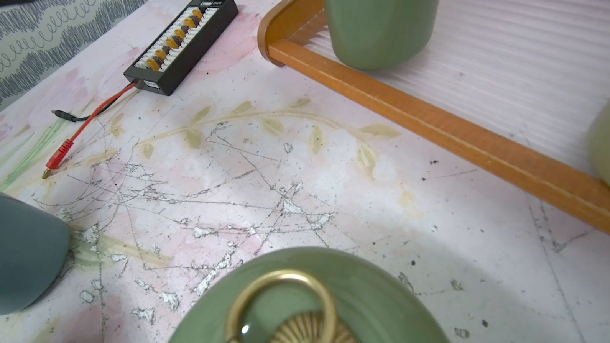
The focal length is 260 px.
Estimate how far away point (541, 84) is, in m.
0.168
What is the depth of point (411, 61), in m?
0.208
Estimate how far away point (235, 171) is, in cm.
20.7
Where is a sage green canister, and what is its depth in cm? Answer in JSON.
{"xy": [380, 7], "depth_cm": 14.8}
